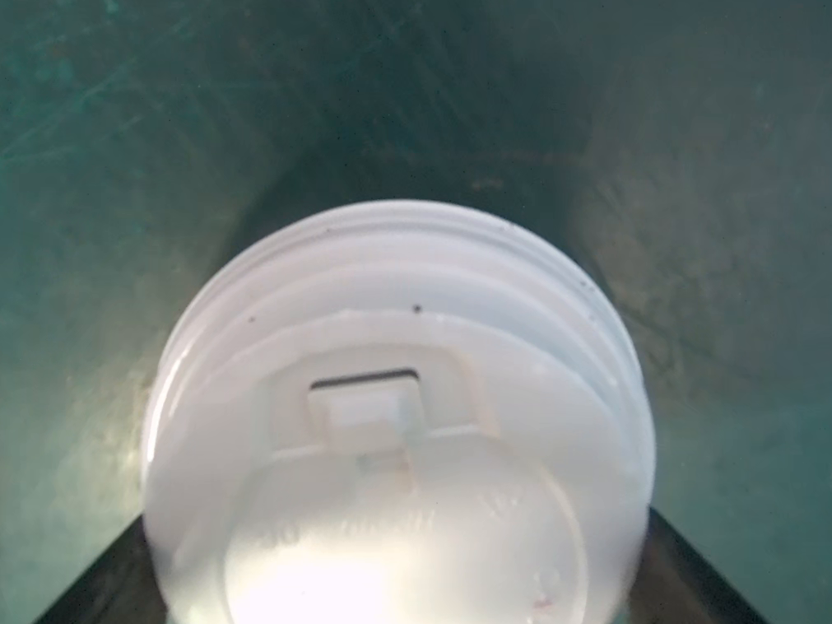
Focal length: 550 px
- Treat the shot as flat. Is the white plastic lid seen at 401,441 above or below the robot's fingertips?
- Above
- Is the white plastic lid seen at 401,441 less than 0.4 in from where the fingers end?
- No
